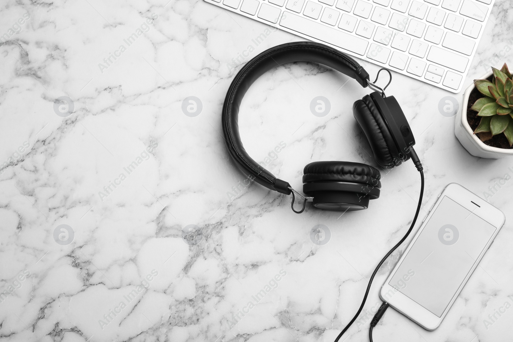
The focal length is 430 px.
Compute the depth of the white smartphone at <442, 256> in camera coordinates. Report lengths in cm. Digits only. 45.0
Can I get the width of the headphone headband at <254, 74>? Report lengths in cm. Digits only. 14.1
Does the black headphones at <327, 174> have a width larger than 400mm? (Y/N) N
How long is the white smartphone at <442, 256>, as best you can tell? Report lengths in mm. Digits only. 145
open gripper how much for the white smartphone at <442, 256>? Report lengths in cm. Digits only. 7.1
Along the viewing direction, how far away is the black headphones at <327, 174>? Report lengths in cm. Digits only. 40.2
